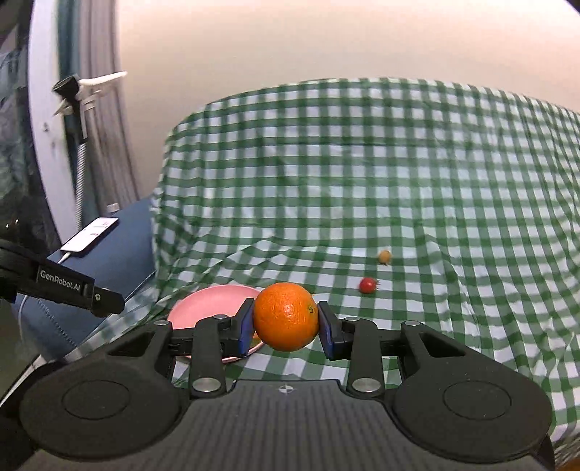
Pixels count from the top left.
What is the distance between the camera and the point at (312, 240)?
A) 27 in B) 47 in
A
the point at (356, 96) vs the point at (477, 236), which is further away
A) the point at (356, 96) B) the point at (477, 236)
A
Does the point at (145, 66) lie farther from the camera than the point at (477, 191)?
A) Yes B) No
A
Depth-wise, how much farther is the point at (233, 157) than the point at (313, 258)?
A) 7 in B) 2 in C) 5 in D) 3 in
C
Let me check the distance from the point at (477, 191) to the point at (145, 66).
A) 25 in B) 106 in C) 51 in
C
